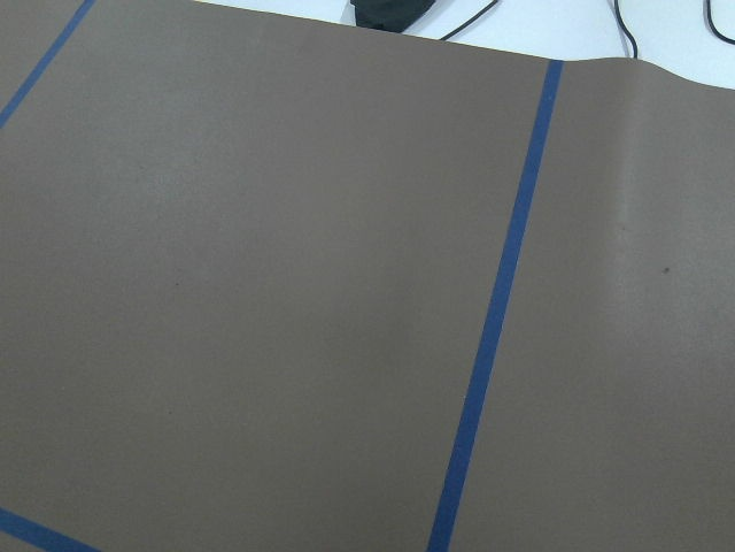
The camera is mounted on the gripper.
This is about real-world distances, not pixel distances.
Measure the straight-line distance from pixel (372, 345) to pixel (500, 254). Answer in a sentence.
They're about 9.7 cm apart.
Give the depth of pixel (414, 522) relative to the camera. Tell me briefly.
Estimated at 27.3 cm.
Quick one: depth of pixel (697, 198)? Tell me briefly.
Around 33.4 cm.
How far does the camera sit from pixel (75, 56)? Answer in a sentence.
That's 44.0 cm.
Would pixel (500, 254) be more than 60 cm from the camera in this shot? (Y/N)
N.
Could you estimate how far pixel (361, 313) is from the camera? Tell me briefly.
Approximately 32.3 cm.
